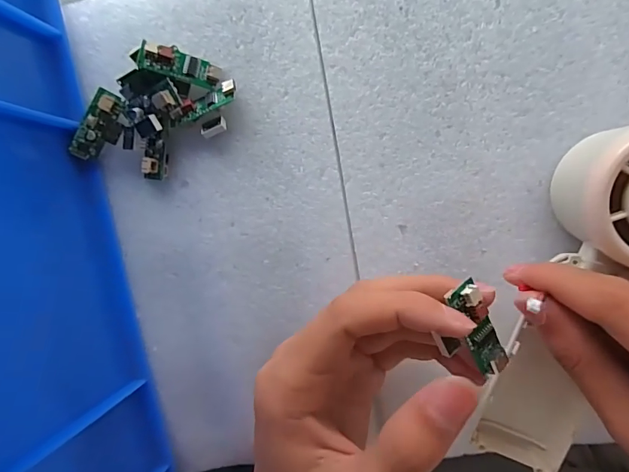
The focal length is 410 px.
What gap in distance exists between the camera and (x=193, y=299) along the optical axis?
9.19 inches

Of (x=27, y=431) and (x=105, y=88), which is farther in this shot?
(x=105, y=88)

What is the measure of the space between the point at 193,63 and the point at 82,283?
12.6 centimetres

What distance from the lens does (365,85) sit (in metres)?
0.207

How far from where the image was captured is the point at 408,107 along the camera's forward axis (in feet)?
0.670

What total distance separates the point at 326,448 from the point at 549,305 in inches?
4.15

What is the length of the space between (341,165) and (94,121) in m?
0.136

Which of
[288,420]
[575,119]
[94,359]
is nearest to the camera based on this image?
[288,420]

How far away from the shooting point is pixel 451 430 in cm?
13.0

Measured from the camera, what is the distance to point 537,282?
16.7cm

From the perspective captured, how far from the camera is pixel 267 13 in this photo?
21.4 centimetres

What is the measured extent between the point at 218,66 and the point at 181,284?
0.392 ft

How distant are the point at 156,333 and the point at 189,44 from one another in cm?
15.9

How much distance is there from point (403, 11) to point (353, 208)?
10.0 cm

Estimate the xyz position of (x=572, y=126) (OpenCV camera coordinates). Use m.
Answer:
(0.122, -0.052, 0.190)

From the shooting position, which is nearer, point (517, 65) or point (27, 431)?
point (27, 431)

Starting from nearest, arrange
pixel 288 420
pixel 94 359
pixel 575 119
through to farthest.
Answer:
pixel 288 420, pixel 575 119, pixel 94 359

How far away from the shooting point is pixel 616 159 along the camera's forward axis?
14.2 centimetres

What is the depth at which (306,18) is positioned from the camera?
210 mm

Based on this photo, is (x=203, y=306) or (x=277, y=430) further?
(x=203, y=306)

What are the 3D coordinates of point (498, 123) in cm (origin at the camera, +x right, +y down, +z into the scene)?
(9.0, -5.5, 19.8)

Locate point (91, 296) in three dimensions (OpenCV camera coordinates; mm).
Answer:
(-116, 32, 221)

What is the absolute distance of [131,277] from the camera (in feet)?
0.785
